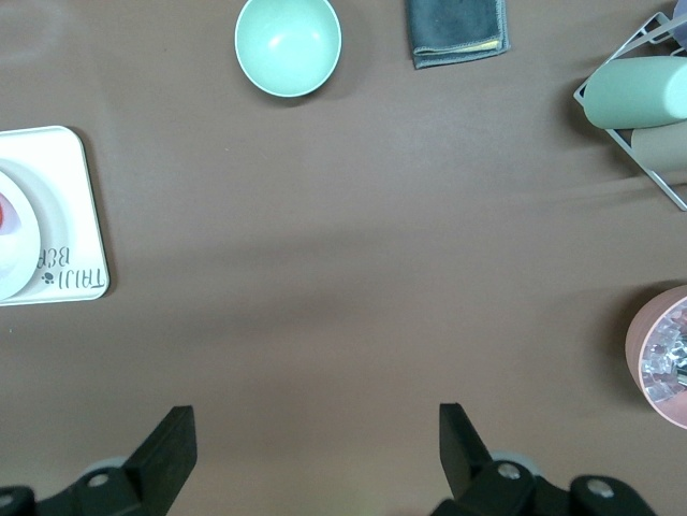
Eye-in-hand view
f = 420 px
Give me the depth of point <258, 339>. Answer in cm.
65.3 centimetres.
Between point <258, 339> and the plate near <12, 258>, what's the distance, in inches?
16.4 inches.
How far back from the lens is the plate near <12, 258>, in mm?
660 millimetres.
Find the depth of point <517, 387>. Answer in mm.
632 millimetres.
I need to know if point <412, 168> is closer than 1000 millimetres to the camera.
Yes.
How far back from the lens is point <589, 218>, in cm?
57.8 centimetres.
